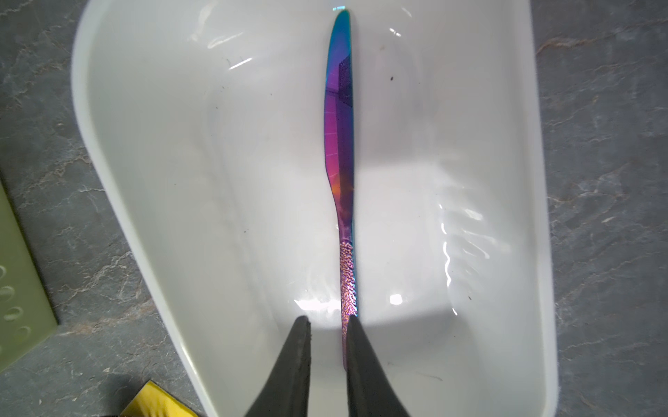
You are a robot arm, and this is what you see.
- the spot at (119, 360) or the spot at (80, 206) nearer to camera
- The spot at (80, 206).
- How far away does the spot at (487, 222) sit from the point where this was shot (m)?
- 0.16m.
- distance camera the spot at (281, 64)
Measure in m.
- 0.14m.
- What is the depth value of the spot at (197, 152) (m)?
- 0.15m.
